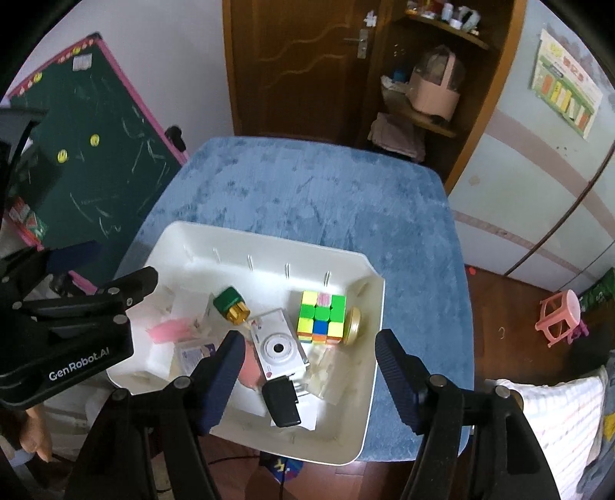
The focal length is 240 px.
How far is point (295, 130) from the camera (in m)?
1.35
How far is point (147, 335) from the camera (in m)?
0.27
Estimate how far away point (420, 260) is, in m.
0.39
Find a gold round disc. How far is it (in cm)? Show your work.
Location: (354, 322)
Opposite edges: (349, 345), (355, 306)
Size in pixels = √((355 - 349)² + (345 - 306)²) = 39 px
Real size ≈ 4.8 cm
Depth = focal length × real size / size in pixels = 240 × 4.8 / 39 = 29.5 cm
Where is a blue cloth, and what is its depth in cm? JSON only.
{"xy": [419, 239], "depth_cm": 41.5}
